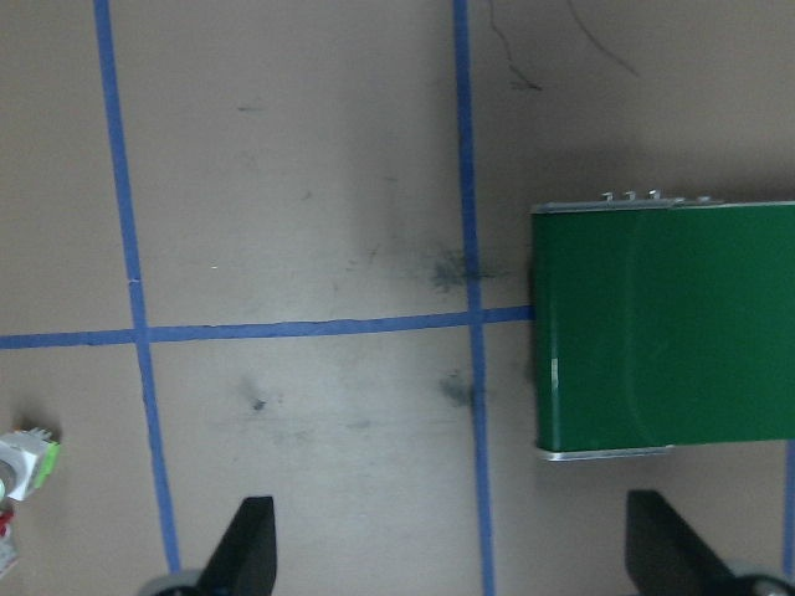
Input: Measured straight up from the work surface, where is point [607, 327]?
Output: Around 2.4 inches.
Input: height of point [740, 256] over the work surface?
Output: Around 2.5 inches.
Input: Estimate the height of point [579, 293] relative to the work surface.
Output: Around 2.3 inches.
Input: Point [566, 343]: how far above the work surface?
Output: Around 2.2 inches.
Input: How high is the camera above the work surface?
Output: Around 15.5 inches.
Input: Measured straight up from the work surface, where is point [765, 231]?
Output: Around 2.6 inches.
